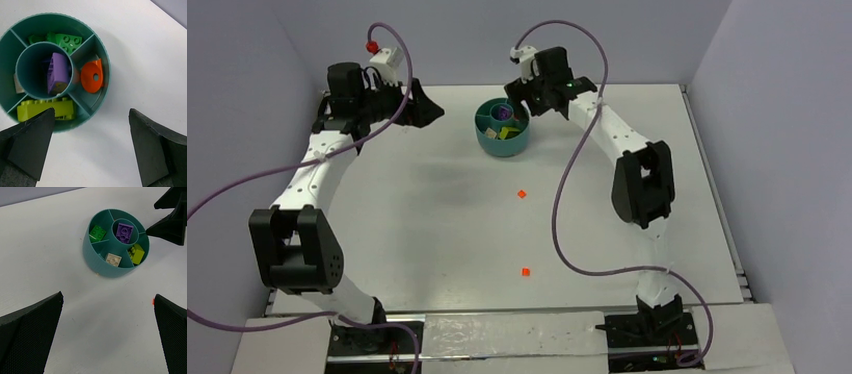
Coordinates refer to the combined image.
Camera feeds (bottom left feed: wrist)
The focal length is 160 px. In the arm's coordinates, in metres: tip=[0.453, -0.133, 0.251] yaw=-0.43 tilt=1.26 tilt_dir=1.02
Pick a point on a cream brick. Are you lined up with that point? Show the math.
Cream brick: at (114, 259)
Where the gripper would land if lowered vertically: (75, 319)
Offset right in the image: about 0.066 m
Offset up in the image: about 0.128 m
Image right, in the arm's axes = (cos(yaw), sin(yaw)) = (cos(-0.43), sin(-0.43)) = (0.909, -0.417)
Image up, in the arm's axes = (-sin(yaw), cos(yaw)) = (0.417, 0.909)
Move = offset right * image right + offset up * image up = 0.066 * (0.909, -0.417) + 0.128 * (0.417, 0.909) = (0.113, 0.089) m
Goal = tip + move = (0.453, -0.133) + (0.113, 0.089) = (0.566, -0.044) m
Length of the move = sqrt(0.113^2 + 0.089^2) = 0.144 m
Lined up (within 0.02 m)? 0.144 >= 0.02, so no
